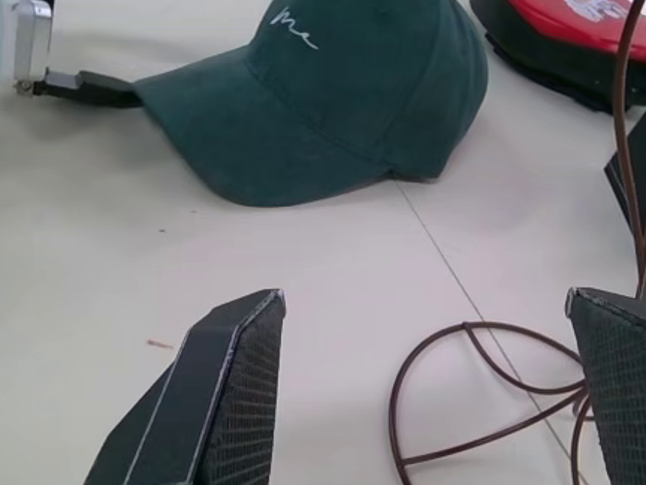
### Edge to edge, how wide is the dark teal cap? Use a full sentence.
Side to side, the width of the dark teal cap is about 0.135 m.

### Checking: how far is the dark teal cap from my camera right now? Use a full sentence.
In camera coordinates, the dark teal cap has a depth of 0.383 m.

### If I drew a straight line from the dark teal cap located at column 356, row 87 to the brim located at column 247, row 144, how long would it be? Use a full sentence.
The vector from the dark teal cap located at column 356, row 87 to the brim located at column 247, row 144 has a length of 0.080 m.

